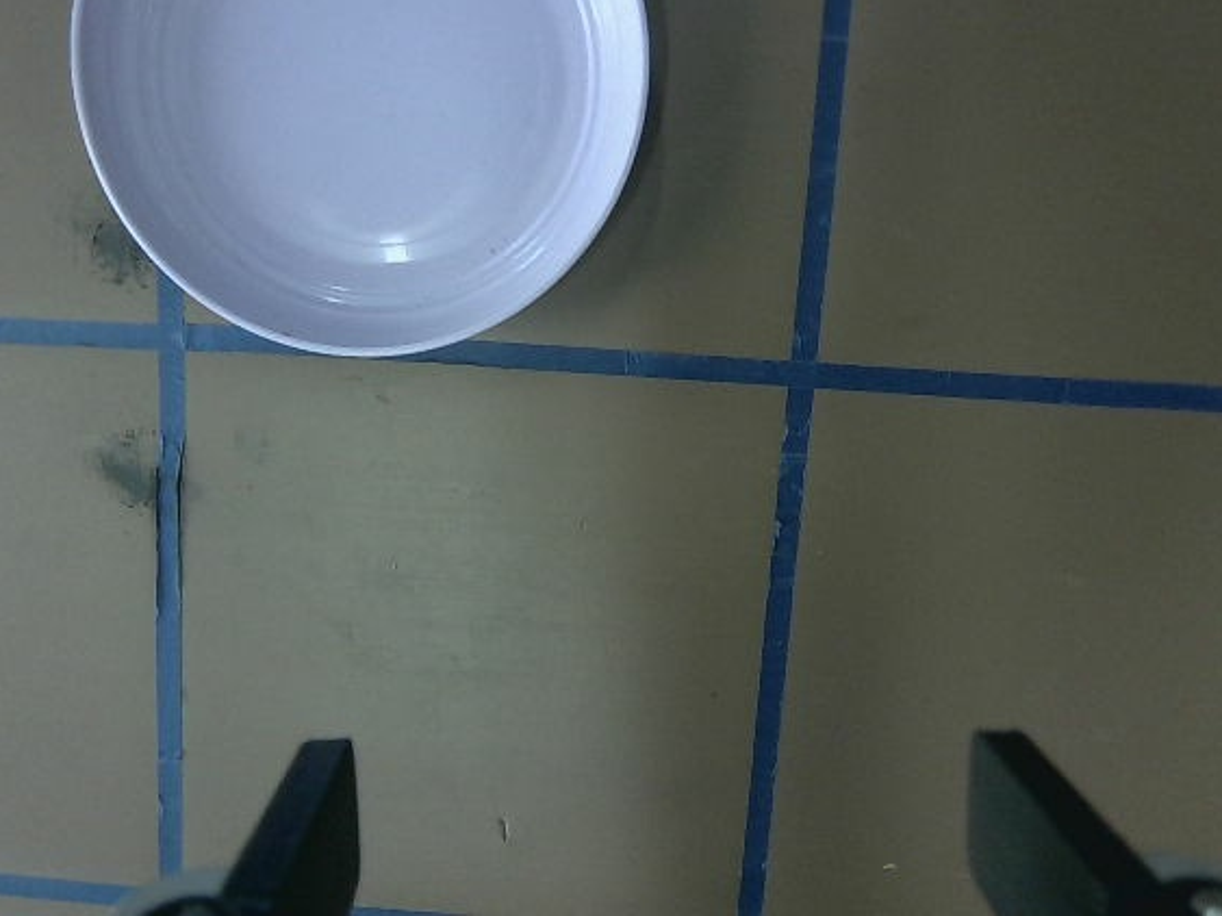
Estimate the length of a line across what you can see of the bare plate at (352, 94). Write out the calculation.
True size ≈ 19.7 cm
Opposite edges: (77, 116), (645, 116)
Size in pixels = 645 - 77 = 568 px
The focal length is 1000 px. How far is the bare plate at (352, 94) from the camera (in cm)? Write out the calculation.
Depth = focal length × true size / size in pixels = 1000 × 19.7 / 568 = 34.7 cm
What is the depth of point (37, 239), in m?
0.382
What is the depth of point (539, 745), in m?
0.405
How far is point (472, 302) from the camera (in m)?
0.365
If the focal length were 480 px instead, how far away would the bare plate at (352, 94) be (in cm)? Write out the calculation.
Depth = focal length × true size / size in pixels = 480 × 19.7 / 568 = 16.6 cm
